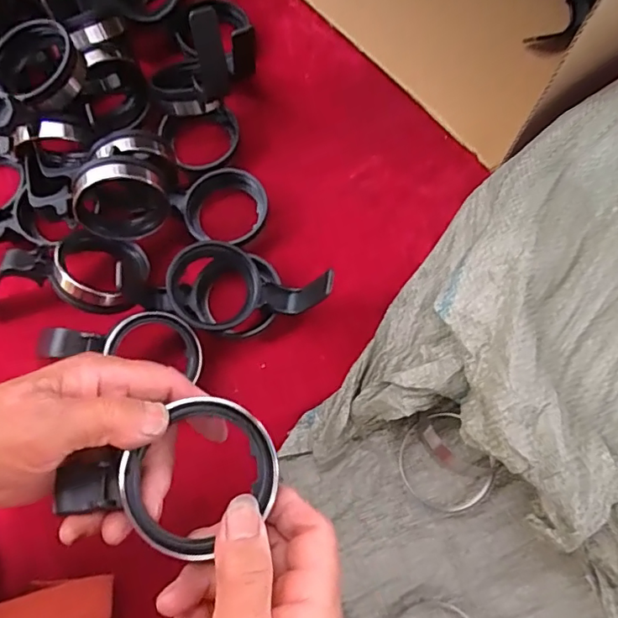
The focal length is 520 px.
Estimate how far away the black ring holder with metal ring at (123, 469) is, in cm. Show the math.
Opposite edges: (56, 478), (279, 478)
Real size: about 10.4 cm
Apparent size = 279 - 56 = 223 px
Depth = focal length * real size / apparent size = 520 * 10.4 / 223 = 24.3 cm
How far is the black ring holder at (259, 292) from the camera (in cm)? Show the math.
Opposite edges: (171, 263), (322, 301)
Real size: about 12.3 cm
Apparent size = sqrt((322 - 171)^2 + (301 - 263)^2) = 156 px
Depth = focal length * real size / apparent size = 520 * 12.3 / 156 = 41.0 cm
